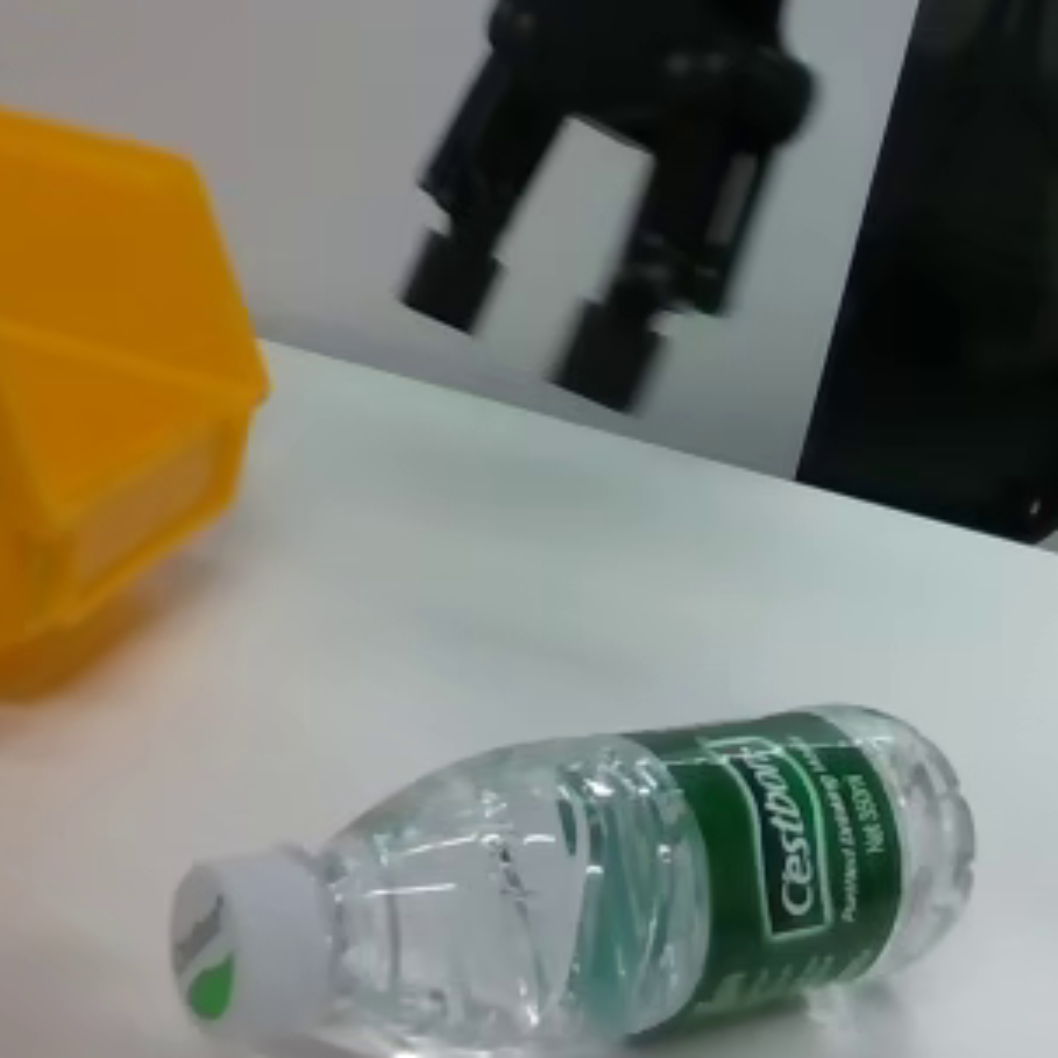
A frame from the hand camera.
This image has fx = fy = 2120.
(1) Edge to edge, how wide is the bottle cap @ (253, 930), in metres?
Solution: About 0.030 m, judging by the image.
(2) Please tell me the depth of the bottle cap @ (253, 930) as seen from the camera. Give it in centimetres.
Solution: 37.8 cm, roughly.
